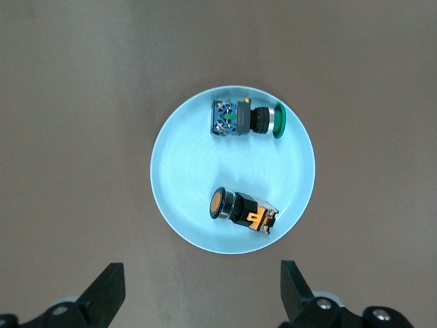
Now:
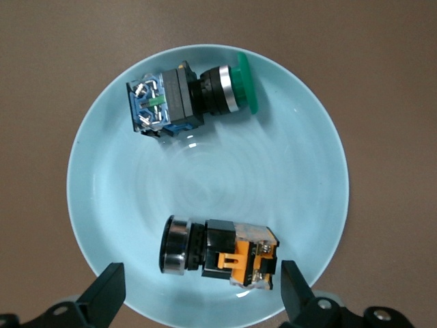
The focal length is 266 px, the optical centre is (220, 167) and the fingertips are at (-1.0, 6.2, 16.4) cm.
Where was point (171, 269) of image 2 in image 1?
[221, 217]
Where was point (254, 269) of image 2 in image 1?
[263, 223]
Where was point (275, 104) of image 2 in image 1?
[286, 134]
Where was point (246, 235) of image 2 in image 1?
[262, 205]
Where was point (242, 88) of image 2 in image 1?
[278, 124]
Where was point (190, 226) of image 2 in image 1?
[235, 196]
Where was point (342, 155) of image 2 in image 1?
[313, 172]
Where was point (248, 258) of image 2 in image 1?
[262, 217]
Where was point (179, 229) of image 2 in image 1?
[230, 197]
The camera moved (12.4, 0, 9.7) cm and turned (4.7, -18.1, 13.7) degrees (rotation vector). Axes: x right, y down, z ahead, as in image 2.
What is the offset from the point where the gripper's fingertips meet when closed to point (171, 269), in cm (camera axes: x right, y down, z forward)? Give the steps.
Match in image 1: (221, 217)
Lens distortion: small
With the camera's turn undone = (221, 217) rotated by (-4.7, 18.1, -13.7) degrees = (324, 231)
Shift in x = 324 - 171 = 153 px
Pixels from centre = 324 - 220 = 104 px
Depth = (focal length · move right - pixels from centre · move ahead) / shift = (266 · 12.4 - 104 · 9.7) / 153 = (3298.4 - 1008.8) / 153 = 2289.6 / 153 = 15.0 cm
Right of the camera = (x - centre x) · depth / focal length = (171 - 220) · 15.0 / 266 = -2.8 cm
Down from the camera = (y - centre y) · depth / focal length = (269 - 167) · 15.0 / 266 = 5.8 cm
Offset = (right, down, depth) - fingertips = (-2.8, 5.8, 15.0) - (-1.0, 6.2, 16.4) = (-1.8, -0.4, -1.4) cm
Between the fingers? yes
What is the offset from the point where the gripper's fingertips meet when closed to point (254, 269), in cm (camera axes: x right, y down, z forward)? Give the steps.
Match in image 1: (263, 223)
Lens distortion: small
With the camera's turn undone = (263, 223) rotated by (-4.7, 18.1, -13.7) degrees = (376, 230)
Shift in x = 376 - 254 = 122 px
Pixels from centre = 376 - 220 = 156 px
Depth = (focal length · move right - pixels from centre · move ahead) / shift = (266 · 12.4 - 156 · 9.7) / 122 = (3298.4 - 1513.2) / 122 = 1785.2 / 122 = 14.6 cm
Right of the camera = (x - centre x) · depth / focal length = (254 - 220) · 14.6 / 266 = 1.9 cm
Down from the camera = (y - centre y) · depth / focal length = (269 - 167) · 14.6 / 266 = 5.6 cm
Offset = (right, down, depth) - fingertips = (1.9, 5.6, 14.6) - (-1.0, 6.2, 16.4) = (2.9, -0.6, -1.8) cm
Between the fingers? maybe
